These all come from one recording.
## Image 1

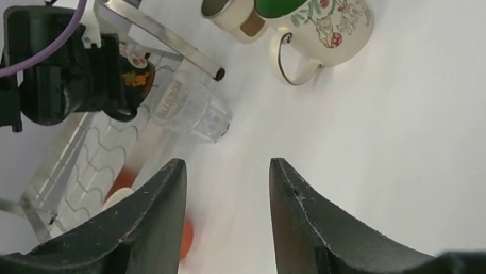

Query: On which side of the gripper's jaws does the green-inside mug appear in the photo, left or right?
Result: Right
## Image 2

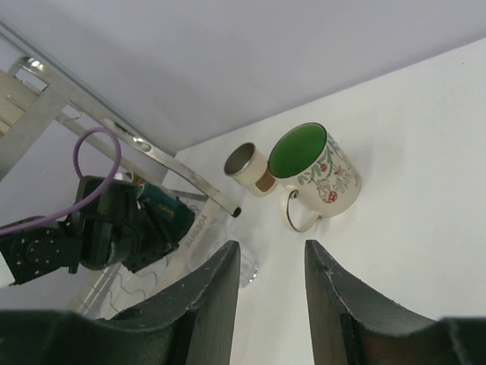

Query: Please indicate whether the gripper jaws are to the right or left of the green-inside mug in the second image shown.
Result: Left
